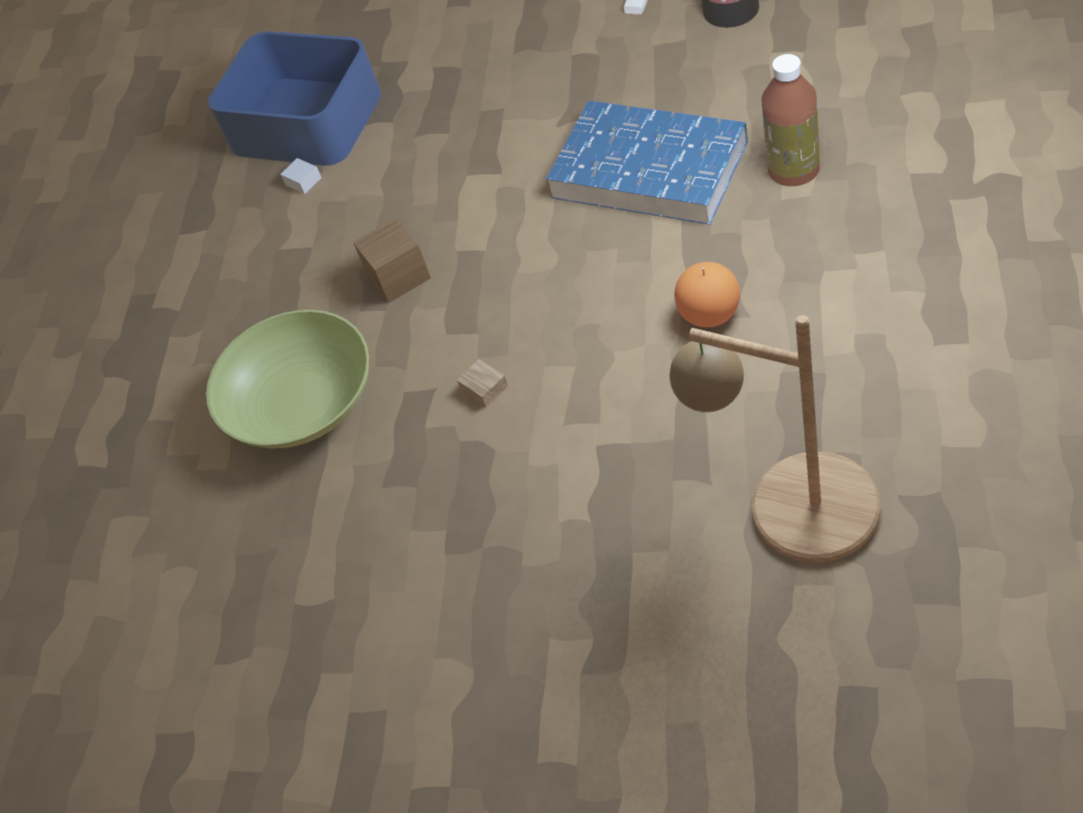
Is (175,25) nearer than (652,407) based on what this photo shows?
No

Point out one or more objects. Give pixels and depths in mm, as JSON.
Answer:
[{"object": "bowl", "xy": [288, 378], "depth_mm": 1670}, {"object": "bottle", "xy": [791, 125], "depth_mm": 1624}]

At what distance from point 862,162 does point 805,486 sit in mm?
475

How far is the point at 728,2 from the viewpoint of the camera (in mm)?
1862

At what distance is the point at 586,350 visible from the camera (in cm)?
161.4

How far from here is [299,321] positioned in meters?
1.67

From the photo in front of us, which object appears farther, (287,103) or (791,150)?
(287,103)

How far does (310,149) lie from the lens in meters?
1.87

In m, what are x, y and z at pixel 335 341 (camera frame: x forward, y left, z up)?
(1.665, 0.242, 0.077)

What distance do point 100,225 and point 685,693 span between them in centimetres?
105.2

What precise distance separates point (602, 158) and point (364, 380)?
1.379ft

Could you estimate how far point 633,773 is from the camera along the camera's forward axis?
4.283 feet

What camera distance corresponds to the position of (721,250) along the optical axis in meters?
1.66

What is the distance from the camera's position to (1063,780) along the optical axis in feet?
4.03

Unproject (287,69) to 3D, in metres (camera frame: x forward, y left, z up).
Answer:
(1.992, 0.356, 0.473)

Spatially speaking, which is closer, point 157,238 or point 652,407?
point 652,407

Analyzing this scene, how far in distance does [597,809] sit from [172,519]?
0.60 m

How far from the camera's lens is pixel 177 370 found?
67.63 inches
